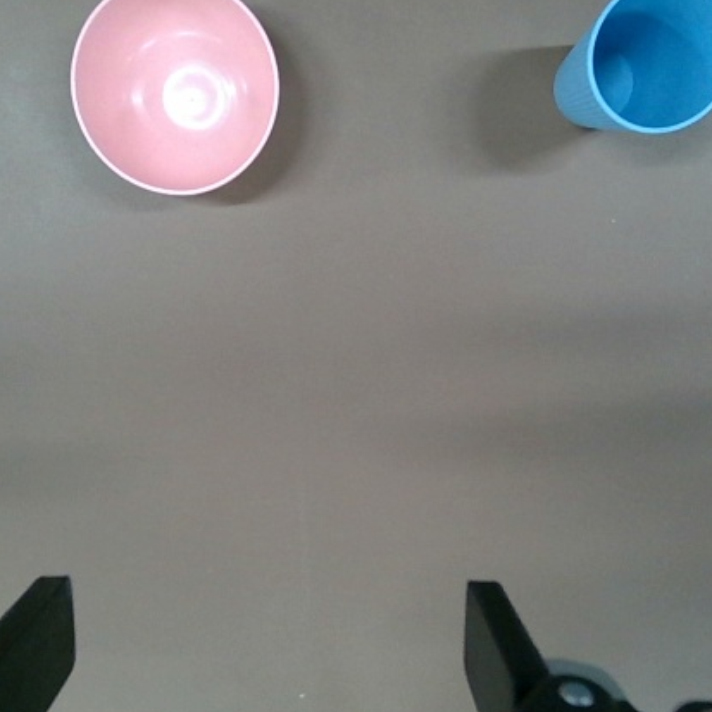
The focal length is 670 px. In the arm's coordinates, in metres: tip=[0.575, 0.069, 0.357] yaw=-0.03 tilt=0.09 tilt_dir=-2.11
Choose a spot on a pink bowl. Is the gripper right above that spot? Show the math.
Pink bowl: at (174, 87)
Spot straight below the gripper: (322, 339)
Gap right in the image ≈ -0.103 m
Gap up in the image ≈ 0.183 m
Image right, in the arm's axes = (cos(yaw), sin(yaw)) = (cos(-0.03), sin(-0.03)) = (1.000, -0.030)
Image up, in the arm's axes = (-sin(yaw), cos(yaw)) = (0.030, 1.000)
Move = gap right * image right + gap up * image up = -0.103 * (1.000, -0.030) + 0.183 * (0.030, 1.000) = (-0.098, 0.186) m
New position = tip + move = (0.575, 0.069) + (-0.098, 0.186) = (0.477, 0.255) m
Distance to move = sqrt((-0.098)^2 + 0.186^2) = 0.210 m
Lined up (within 0.02 m)? 0.210 >= 0.02, so no
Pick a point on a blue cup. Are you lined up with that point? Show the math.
Blue cup: at (650, 69)
Spot straight below the gripper: (322, 339)
Gap right in the image ≈ 0.221 m
Gap up in the image ≈ 0.188 m
Image right, in the arm's axes = (cos(yaw), sin(yaw)) = (cos(-0.03), sin(-0.03)) = (1.000, -0.030)
Image up, in the arm's axes = (-sin(yaw), cos(yaw)) = (0.030, 1.000)
Move = gap right * image right + gap up * image up = 0.221 * (1.000, -0.030) + 0.188 * (0.030, 1.000) = (0.227, 0.181) m
New position = tip + move = (0.575, 0.069) + (0.227, 0.181) = (0.802, 0.250) m
Distance to move = sqrt(0.227^2 + 0.181^2) = 0.290 m
Lined up (within 0.02 m)? 0.290 >= 0.02, so no
